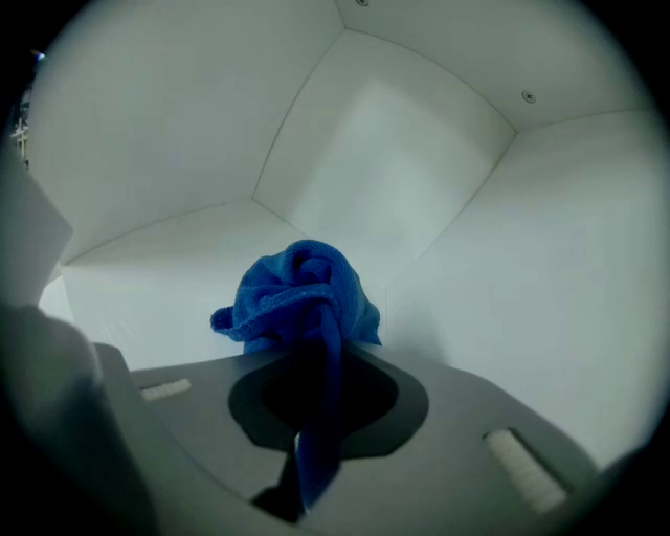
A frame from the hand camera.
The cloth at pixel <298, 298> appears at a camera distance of 4 inches.
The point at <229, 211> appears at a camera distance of 7 inches.
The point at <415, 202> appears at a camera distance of 7 inches.
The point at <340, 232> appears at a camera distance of 9 inches.
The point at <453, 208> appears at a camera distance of 6 inches.
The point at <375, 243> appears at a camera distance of 8 inches.
